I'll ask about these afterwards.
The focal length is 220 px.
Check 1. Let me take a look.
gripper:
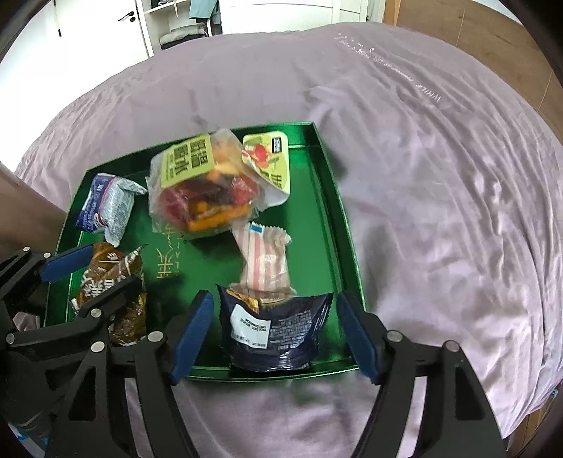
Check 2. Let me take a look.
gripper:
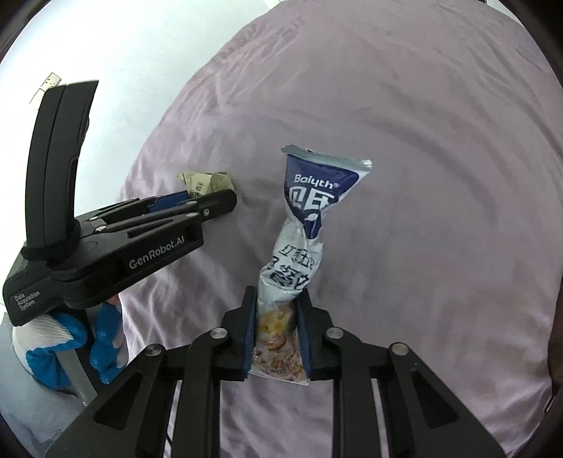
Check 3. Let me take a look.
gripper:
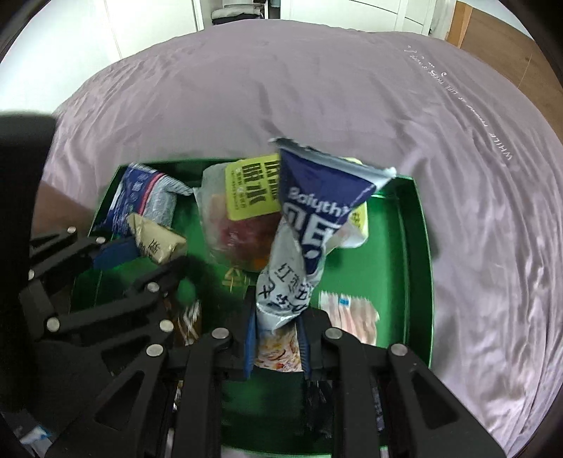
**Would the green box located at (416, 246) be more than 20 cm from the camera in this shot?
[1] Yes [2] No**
2

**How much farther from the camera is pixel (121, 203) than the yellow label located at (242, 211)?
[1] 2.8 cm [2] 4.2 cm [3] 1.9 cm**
2

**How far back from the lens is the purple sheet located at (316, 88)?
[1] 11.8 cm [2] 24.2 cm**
2

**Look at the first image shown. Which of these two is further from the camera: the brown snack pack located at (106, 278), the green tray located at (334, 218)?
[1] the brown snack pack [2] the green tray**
2

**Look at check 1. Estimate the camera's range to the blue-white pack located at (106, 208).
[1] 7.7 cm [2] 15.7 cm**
2

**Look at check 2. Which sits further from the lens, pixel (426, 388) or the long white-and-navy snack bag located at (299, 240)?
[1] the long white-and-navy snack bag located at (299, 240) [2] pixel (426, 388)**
1

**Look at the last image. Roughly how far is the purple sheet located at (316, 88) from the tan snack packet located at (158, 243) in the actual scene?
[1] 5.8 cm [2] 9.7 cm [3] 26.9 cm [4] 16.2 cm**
3

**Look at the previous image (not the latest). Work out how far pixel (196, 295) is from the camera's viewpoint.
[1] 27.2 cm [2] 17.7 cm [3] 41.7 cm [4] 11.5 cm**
2

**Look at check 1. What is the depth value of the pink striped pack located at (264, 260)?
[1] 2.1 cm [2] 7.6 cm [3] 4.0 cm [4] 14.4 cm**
4

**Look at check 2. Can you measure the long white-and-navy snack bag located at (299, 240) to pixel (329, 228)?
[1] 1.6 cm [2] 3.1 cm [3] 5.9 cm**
3

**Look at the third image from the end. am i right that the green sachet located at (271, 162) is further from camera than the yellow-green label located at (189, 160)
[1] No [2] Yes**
2

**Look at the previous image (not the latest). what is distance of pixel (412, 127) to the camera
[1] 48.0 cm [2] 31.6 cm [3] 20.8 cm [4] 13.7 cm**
4

